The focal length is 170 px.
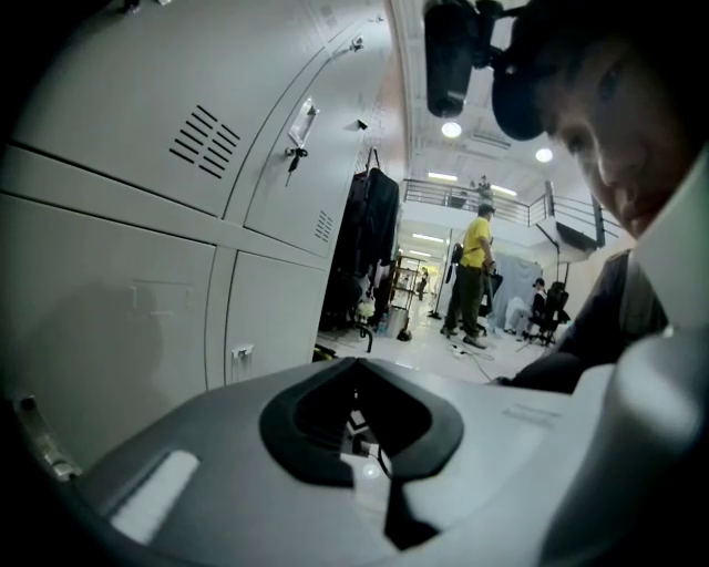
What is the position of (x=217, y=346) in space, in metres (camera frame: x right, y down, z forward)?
(-0.187, 0.088, 0.183)

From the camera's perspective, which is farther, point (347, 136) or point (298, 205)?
point (347, 136)

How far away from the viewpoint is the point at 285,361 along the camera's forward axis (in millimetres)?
346

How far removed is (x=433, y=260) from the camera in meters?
3.51

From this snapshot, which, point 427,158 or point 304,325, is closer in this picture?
point 304,325

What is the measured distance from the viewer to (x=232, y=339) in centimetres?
20.6

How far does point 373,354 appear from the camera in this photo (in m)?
1.04

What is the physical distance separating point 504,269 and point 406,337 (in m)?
3.67

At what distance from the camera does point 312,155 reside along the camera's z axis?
27.7 centimetres

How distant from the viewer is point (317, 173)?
30.7 centimetres

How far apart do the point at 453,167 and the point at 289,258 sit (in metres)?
5.03

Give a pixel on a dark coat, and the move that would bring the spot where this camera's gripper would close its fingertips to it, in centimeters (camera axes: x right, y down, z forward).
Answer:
(371, 216), offset (9.9, -47.5, 91.7)

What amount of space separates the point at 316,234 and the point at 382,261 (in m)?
0.91

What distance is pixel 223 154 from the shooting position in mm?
132

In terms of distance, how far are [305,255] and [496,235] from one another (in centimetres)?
474.9

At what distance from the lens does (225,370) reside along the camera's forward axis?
0.20 m

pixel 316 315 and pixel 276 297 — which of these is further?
pixel 316 315

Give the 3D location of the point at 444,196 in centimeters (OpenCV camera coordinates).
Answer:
(217.6, -207.9, 351.4)
